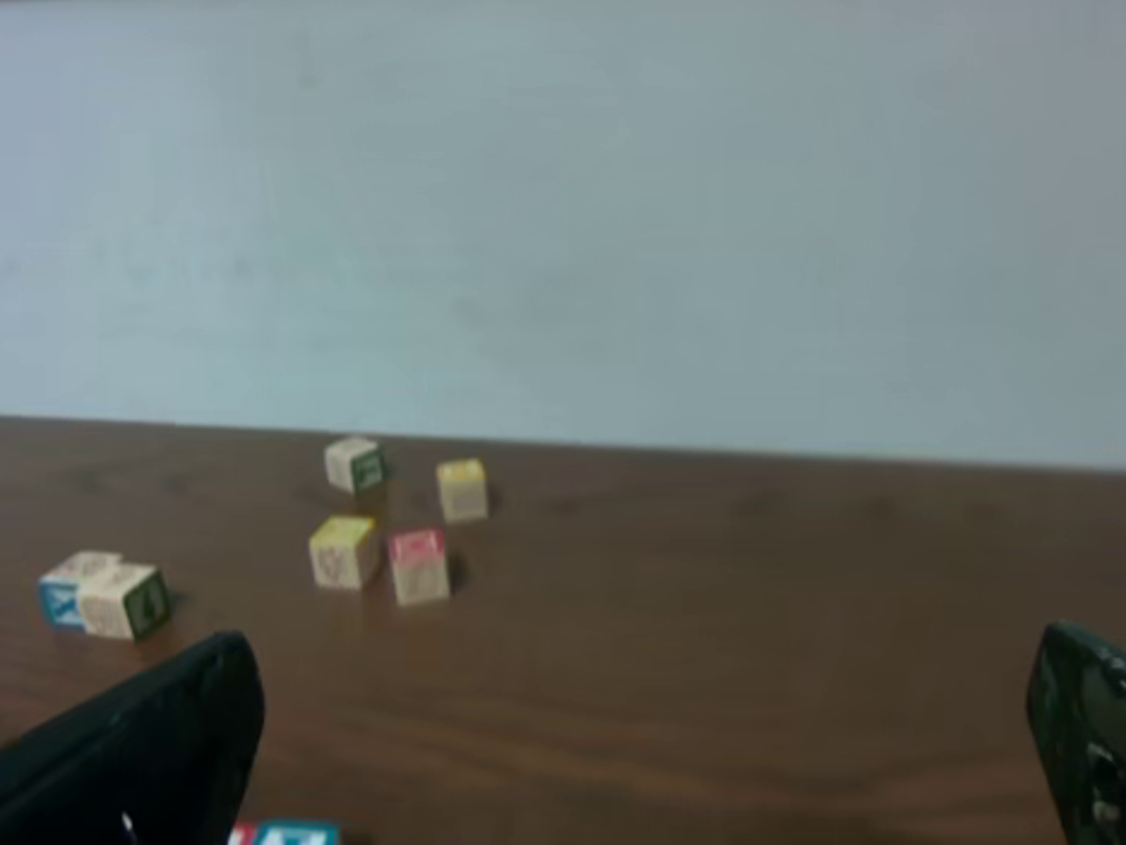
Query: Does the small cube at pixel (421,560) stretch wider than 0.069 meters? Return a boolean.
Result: False
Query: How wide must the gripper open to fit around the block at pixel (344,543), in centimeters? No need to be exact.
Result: 4
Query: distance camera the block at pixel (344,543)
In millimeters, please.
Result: 461
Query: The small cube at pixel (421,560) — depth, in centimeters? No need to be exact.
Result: 45
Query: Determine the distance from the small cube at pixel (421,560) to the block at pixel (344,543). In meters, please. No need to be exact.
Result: 0.05
